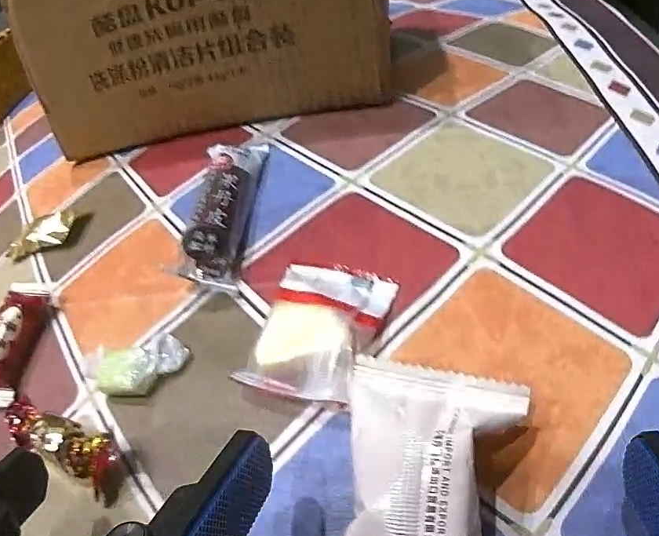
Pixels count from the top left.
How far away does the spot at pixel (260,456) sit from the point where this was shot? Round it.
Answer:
About 0.11 m
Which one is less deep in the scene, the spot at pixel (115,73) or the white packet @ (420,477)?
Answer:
The white packet @ (420,477)
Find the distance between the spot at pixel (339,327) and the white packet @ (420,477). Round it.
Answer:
About 0.06 m
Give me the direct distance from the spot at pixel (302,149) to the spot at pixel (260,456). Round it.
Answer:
About 0.18 m
